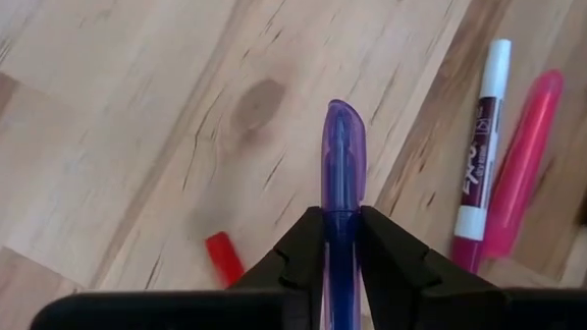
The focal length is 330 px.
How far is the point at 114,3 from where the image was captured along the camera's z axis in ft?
0.507

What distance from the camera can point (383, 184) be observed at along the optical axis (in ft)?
0.467

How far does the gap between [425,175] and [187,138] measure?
106 millimetres

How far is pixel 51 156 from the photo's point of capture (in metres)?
0.147

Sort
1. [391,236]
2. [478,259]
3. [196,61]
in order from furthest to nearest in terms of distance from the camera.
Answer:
[196,61]
[478,259]
[391,236]

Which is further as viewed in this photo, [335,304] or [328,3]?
[328,3]

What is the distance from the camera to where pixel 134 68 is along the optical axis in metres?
0.151

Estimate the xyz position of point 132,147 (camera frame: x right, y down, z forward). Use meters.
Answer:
(-0.069, -0.008, 0.147)

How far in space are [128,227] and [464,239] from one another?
0.458 ft

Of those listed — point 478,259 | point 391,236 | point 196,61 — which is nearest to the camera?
point 391,236

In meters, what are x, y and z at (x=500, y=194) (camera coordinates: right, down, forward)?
(0.088, 0.012, 0.134)

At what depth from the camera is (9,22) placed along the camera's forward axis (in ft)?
0.508

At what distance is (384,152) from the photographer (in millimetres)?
144

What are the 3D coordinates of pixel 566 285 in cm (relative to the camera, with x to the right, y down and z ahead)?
(11.9, 5.3, 13.6)

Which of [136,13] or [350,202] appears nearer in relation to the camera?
[350,202]

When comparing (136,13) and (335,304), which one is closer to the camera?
(335,304)

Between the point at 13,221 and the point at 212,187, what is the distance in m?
0.084

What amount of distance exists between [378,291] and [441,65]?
0.371ft

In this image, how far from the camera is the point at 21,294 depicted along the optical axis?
0.464 ft

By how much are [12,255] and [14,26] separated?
0.100 meters

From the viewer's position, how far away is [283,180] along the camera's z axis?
14.4 cm

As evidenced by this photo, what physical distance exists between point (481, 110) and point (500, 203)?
0.133ft

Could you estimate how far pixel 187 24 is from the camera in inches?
6.01
